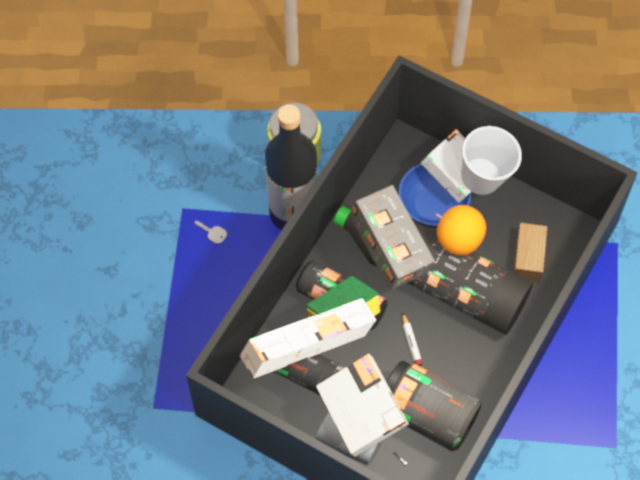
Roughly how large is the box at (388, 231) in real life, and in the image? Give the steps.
Actual size ~ 13.7 cm
Endpoints: (369, 196), (414, 278)
Size in the image = sqrt((414 - 369)**2 + (278 - 196)**2) = 94 px
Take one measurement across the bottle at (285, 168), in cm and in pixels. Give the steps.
Actual size ~ 7.3 cm
Endpoints: (266, 168), (316, 168)
Size in the image = 316 - 266 = 50 px
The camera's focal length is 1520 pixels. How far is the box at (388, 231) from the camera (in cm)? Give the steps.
Depth = focal length * actual size / size in the image = 1520 * 13.7 / 94 = 221.5 cm
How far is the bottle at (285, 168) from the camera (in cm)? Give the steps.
Depth = focal length * actual size / size in the image = 1520 * 7.3 / 50 = 221.9 cm
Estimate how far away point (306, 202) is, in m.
2.203
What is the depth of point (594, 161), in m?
2.240
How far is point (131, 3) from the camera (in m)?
3.588
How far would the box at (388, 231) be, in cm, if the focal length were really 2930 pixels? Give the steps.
Depth = focal length * actual size / size in the image = 2930 * 13.7 / 94 = 427.0 cm
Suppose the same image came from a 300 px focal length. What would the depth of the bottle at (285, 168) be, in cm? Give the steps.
Depth = focal length * actual size / size in the image = 300 * 7.3 / 50 = 43.8 cm
